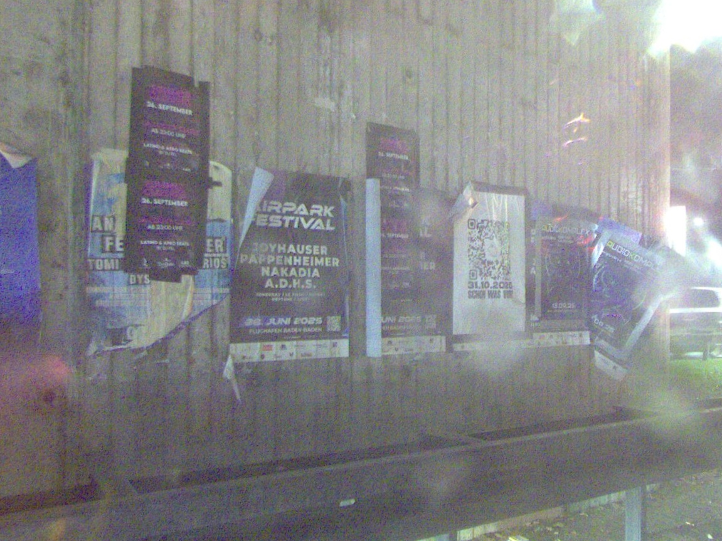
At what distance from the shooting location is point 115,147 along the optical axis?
2463 mm

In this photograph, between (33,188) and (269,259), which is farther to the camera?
(269,259)

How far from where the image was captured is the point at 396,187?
3.16m

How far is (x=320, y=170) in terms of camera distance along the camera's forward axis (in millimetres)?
2964

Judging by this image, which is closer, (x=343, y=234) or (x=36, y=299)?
(x=36, y=299)

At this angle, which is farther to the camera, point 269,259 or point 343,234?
point 343,234

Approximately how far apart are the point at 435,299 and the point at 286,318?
0.85 meters

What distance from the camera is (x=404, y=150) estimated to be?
3196 mm

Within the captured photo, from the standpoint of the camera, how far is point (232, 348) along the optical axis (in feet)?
8.87

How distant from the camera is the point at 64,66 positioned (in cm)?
239

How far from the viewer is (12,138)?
7.62 ft

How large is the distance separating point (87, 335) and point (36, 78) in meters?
0.96

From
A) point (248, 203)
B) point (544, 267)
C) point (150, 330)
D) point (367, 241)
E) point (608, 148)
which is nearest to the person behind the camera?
point (150, 330)

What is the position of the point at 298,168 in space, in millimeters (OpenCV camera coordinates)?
(-290, -457, 2895)

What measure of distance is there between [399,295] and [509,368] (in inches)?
35.3

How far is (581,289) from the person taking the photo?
12.8ft

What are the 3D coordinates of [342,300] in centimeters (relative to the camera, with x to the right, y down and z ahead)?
(-9, 14, 301)

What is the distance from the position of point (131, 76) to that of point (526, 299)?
2.40 meters

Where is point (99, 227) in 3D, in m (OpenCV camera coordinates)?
(-1.02, -0.16, 2.43)

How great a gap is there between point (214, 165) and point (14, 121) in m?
0.75

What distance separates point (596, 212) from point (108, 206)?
2934 millimetres

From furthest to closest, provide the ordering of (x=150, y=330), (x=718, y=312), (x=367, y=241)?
(x=718, y=312) > (x=367, y=241) > (x=150, y=330)

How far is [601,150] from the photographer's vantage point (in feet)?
13.4
